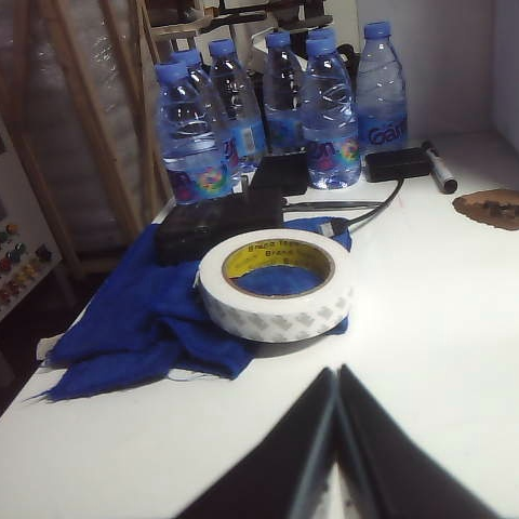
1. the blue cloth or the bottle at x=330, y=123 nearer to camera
blue cloth
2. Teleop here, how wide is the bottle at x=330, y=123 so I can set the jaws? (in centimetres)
6.1
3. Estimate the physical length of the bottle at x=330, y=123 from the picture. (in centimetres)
16.3
